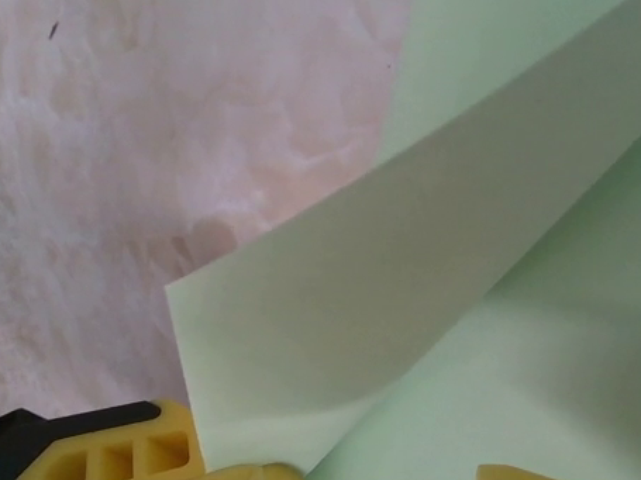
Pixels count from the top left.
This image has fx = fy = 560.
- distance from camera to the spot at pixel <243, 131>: 0.158 m.
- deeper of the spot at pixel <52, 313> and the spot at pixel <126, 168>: The spot at pixel <52, 313>.
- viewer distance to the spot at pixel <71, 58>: 0.227 m.
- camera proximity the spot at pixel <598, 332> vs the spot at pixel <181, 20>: The spot at pixel <598, 332>.
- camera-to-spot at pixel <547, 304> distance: 0.099 m.
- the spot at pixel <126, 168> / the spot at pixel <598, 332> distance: 0.174 m.
